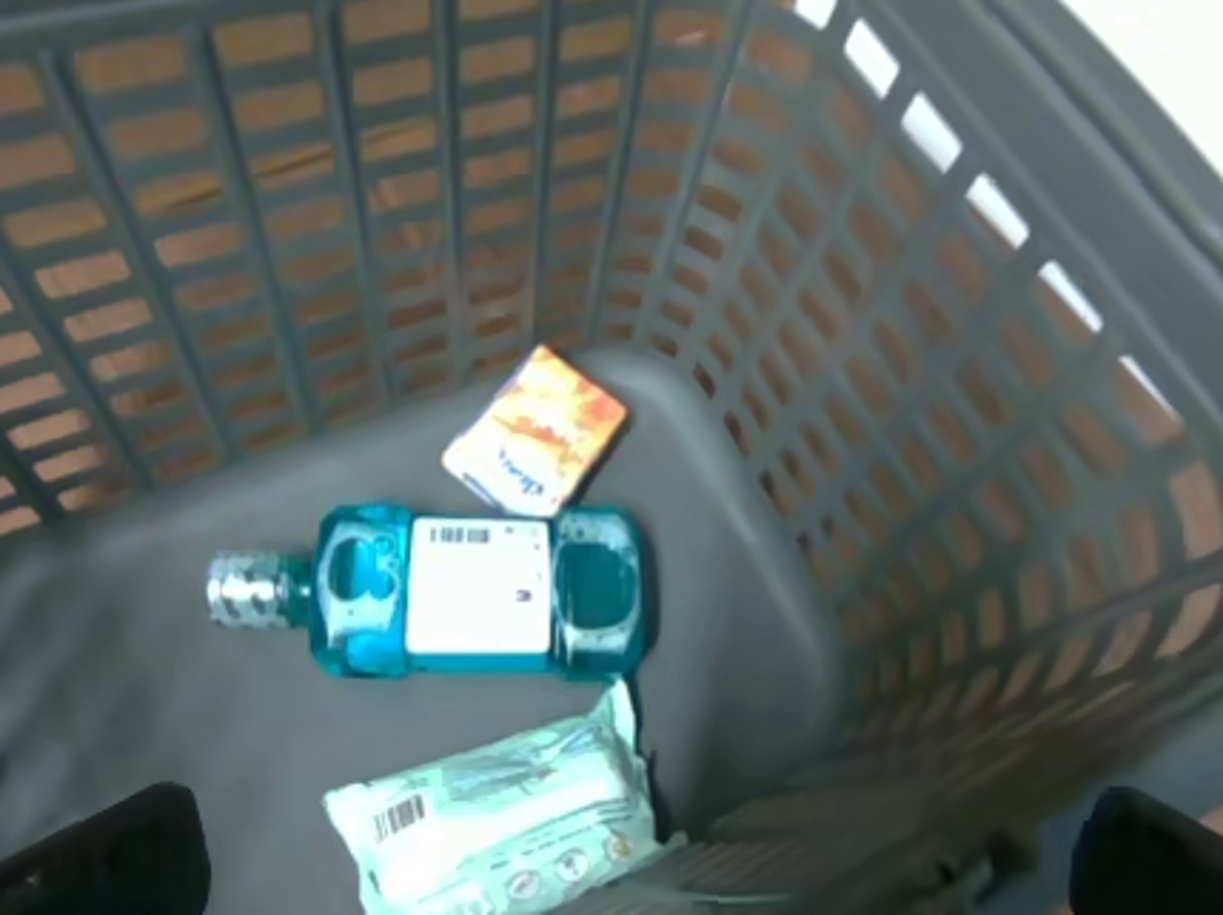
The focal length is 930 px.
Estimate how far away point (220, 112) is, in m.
0.272
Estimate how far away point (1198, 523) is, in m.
0.251
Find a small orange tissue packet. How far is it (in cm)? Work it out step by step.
Location: (523, 457)
Edges: (486, 501), (586, 376)
Size in the image = √((586 - 486)² + (501 - 376)²) = 160 px
Real size ≈ 7.6 cm
Distance = focal length × real size / size in the image = 930 × 7.6 / 160 = 44.2 cm
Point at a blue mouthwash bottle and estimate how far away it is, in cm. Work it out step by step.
Location: (429, 594)
Edges: (209, 589), (642, 594)
Size in the image = √((642 - 209)² + (594 - 589)²) = 433 px
Real size ≈ 17.3 cm
Distance = focal length × real size / size in the image = 930 × 17.3 / 433 = 37.2 cm
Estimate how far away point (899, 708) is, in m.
0.376
